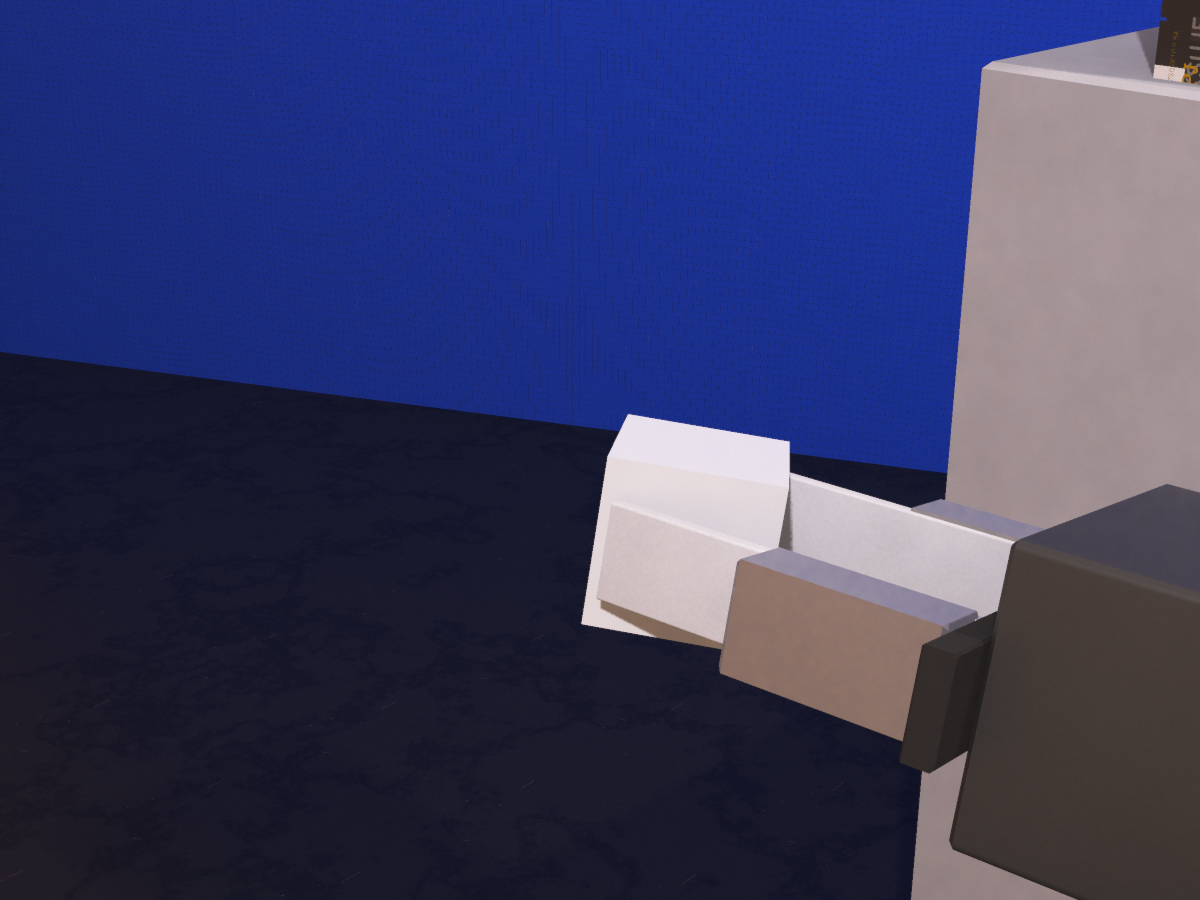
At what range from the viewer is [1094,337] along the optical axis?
3.282 feet

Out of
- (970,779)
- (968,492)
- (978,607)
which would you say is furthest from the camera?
(968,492)

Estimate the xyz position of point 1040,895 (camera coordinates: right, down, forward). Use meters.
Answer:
(0.282, 0.286, 1.136)

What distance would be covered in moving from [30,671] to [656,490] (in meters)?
2.169

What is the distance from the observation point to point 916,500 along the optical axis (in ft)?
9.464

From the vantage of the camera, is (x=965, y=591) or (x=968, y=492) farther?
(x=968, y=492)

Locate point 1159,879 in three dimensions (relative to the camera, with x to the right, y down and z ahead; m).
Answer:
(0.085, 0.065, 0.270)

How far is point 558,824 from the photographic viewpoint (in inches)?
79.60

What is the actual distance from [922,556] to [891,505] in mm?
12

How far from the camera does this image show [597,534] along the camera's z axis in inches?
13.32

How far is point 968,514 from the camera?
1.186 ft

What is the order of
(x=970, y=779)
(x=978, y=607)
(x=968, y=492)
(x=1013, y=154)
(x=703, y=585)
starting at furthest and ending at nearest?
(x=968, y=492)
(x=1013, y=154)
(x=978, y=607)
(x=703, y=585)
(x=970, y=779)

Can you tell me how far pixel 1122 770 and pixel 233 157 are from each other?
309.8 cm

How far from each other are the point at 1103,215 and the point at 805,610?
738mm

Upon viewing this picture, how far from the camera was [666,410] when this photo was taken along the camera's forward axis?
122.84 inches

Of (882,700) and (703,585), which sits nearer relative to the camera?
(882,700)

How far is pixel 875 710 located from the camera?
0.956 ft

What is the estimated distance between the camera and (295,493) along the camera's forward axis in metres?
2.898

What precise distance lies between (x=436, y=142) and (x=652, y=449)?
280.1 centimetres

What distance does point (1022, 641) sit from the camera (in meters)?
0.278

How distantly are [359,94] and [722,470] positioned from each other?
9.389 ft

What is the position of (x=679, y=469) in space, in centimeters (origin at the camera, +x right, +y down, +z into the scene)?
(1.5, 0.4, 33.4)

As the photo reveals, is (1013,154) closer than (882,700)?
No
